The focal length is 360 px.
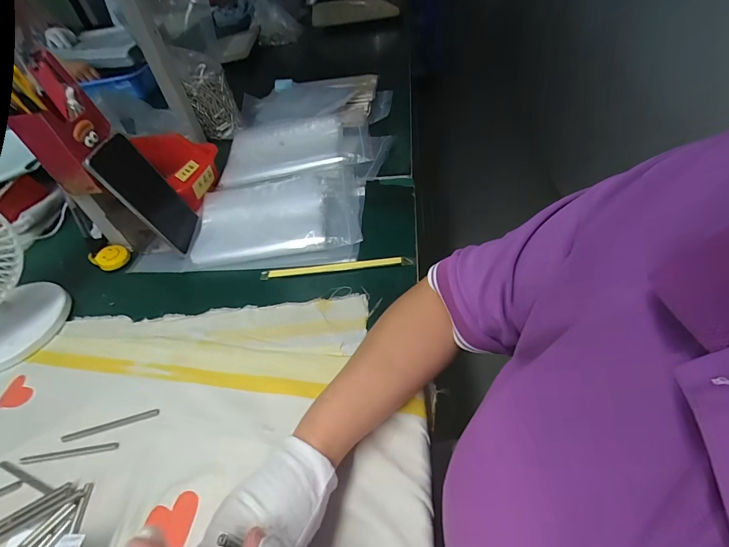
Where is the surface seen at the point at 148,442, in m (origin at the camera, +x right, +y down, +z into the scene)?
(-0.206, 0.162, 0.341)

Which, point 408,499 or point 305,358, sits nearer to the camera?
point 408,499

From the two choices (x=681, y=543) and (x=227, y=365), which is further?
(x=227, y=365)

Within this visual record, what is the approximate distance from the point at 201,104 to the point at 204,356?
1.768ft

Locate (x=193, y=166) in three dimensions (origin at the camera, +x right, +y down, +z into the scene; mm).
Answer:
(-283, -178, 591)

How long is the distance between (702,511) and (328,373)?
0.962ft

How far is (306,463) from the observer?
257 millimetres

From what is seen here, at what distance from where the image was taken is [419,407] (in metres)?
0.34

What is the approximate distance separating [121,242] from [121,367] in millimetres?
212

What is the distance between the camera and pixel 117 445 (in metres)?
0.34

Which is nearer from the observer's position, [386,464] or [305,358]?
[386,464]

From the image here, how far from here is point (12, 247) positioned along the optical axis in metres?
0.39

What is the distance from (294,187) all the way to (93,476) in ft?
1.35

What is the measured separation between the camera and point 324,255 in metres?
0.48

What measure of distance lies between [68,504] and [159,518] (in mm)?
84

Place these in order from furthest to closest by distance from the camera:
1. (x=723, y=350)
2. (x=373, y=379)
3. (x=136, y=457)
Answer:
1. (x=136, y=457)
2. (x=373, y=379)
3. (x=723, y=350)

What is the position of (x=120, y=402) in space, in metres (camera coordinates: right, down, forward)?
(-0.256, 0.136, 0.374)

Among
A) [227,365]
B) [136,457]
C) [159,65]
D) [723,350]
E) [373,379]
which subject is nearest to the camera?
[723,350]

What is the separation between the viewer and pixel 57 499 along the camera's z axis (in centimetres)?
31.0

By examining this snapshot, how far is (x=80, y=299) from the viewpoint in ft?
1.58

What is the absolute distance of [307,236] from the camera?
0.49 meters

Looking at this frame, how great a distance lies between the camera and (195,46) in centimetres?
71.9

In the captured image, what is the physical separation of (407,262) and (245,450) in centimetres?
27.6
